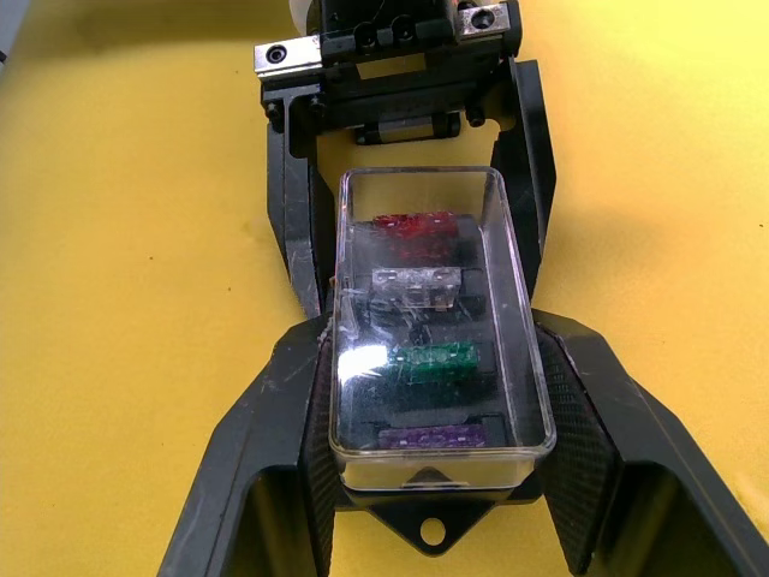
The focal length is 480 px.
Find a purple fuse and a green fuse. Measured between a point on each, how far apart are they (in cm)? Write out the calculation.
Purple fuse: pixel (452, 435), depth ≈ 8.0 cm
Green fuse: pixel (452, 361), depth ≈ 8.8 cm
Difference across the image ≈ 1.1 cm
Depth difference = 8.8 − 8.0 = 0.8 cm
Straight-line distance = √(difference across the image² + depth difference²) = √(1.1² + 0.8²) = 1.4 cm
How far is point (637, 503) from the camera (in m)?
0.060
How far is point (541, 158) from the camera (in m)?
0.125
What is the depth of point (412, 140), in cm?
16.5
